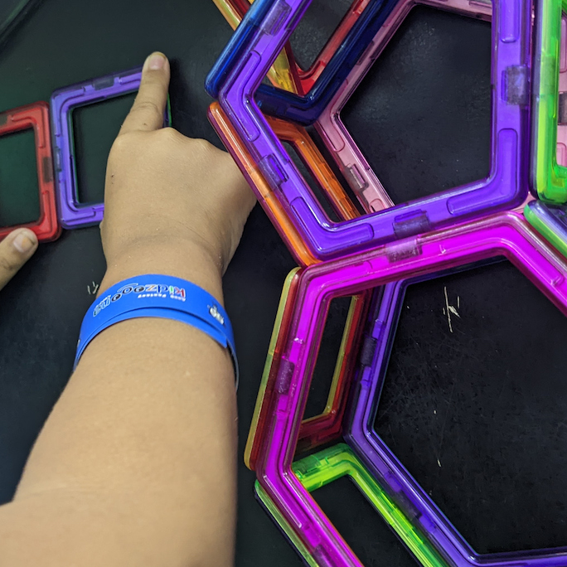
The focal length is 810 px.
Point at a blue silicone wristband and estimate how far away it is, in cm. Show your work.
Position in the image: (157, 307)
Opposite edges: (89, 307), (227, 314)
Size in pixels = √((227 - 89)² + (314 - 307)²) = 138 px
True size ≈ 5.2 cm
Depth = focal length · true size / size in pixels = 810 · 5.2 / 138 = 30.5 cm
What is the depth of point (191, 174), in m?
0.391
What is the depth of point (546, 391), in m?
0.352
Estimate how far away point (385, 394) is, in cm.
39.1
